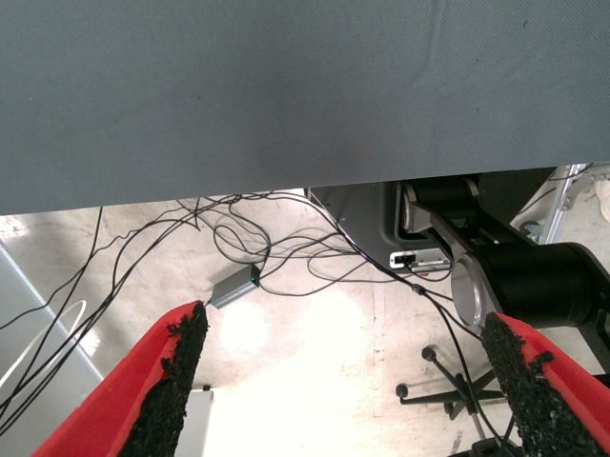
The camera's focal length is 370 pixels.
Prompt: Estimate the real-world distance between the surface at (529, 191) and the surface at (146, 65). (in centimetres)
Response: 95.3cm.

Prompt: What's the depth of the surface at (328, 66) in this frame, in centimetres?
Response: 19.8cm.

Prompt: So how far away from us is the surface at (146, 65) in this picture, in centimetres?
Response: 19.3cm.

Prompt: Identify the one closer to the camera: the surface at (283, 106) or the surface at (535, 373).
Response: The surface at (535, 373).

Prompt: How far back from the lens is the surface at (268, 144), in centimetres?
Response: 22.3cm.

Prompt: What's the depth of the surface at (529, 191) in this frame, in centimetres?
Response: 91.1cm.

